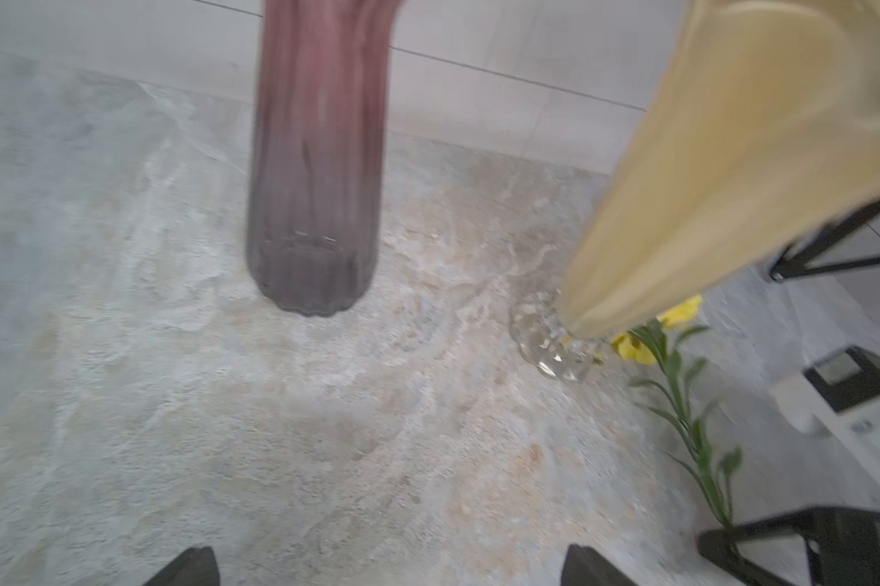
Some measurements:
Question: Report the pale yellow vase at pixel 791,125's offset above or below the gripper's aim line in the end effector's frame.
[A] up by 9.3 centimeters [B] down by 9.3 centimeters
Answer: [A] up by 9.3 centimeters

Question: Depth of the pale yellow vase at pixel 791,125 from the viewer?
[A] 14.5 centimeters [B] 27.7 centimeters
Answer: [A] 14.5 centimeters

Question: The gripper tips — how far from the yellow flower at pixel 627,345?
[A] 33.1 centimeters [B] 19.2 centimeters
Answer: [A] 33.1 centimeters

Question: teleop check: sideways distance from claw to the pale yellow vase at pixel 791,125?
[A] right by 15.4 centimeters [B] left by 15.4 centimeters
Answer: [A] right by 15.4 centimeters

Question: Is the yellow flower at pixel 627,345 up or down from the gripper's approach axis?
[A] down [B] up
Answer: [A] down

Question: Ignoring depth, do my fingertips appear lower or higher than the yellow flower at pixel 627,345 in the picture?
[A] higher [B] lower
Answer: [B] lower

